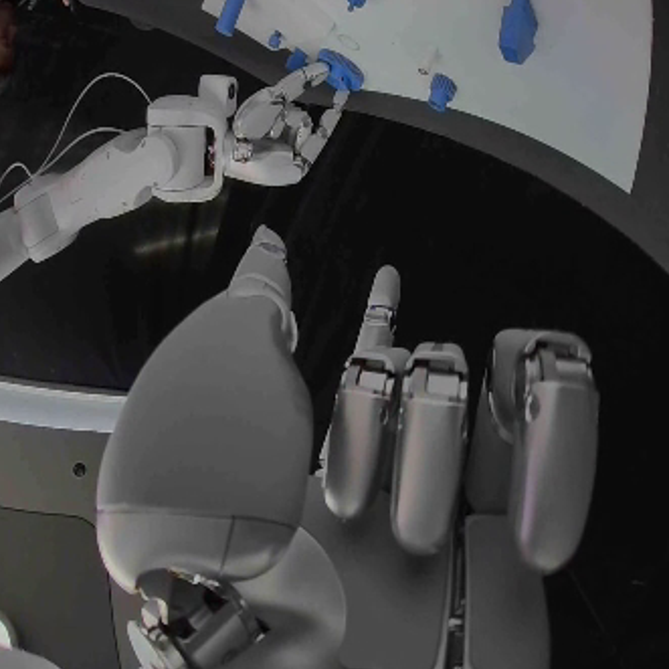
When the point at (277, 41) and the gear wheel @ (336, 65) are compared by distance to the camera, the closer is the point at (277, 41).
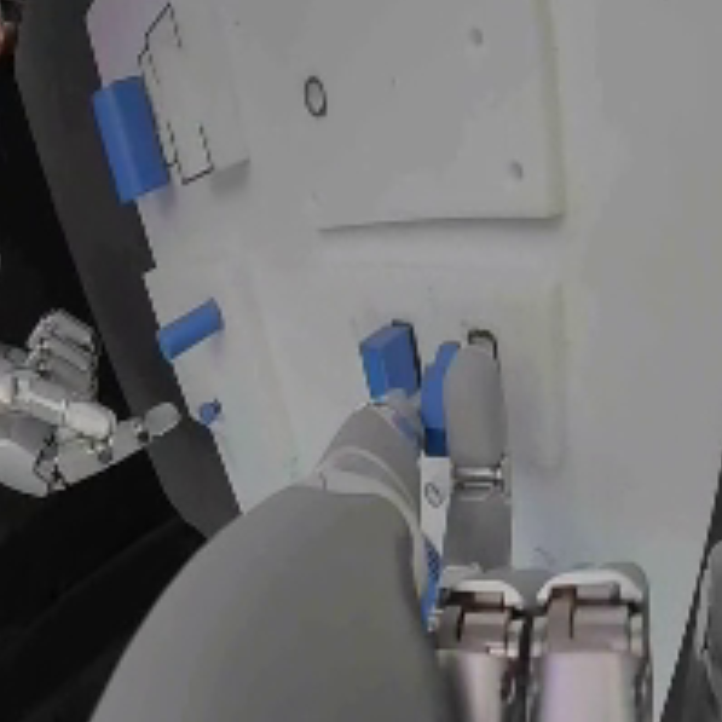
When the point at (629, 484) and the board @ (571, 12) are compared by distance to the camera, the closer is the board @ (571, 12).
